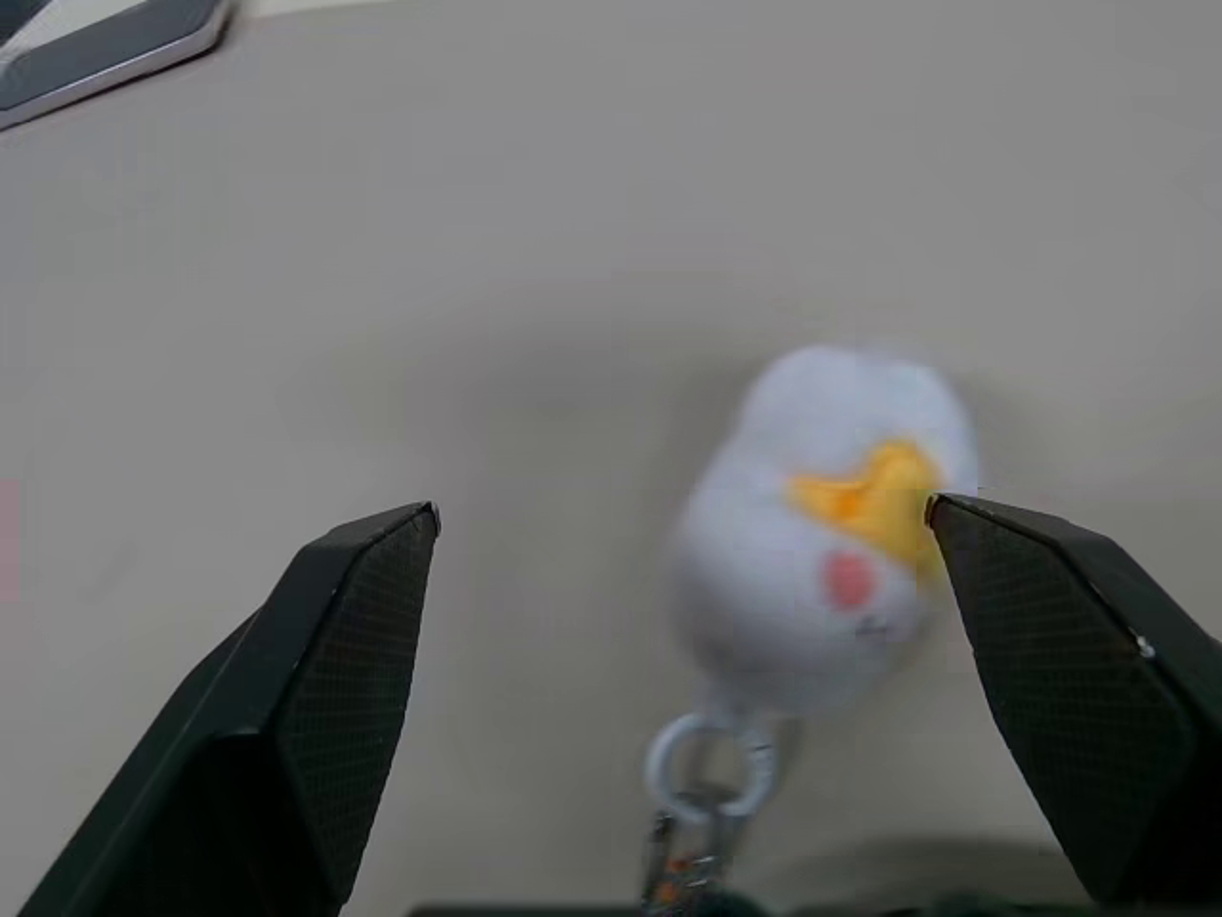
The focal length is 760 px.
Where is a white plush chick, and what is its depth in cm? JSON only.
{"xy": [808, 564], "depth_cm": 11.5}
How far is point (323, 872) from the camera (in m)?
0.067
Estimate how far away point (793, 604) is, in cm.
11.5
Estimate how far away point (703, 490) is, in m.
0.131
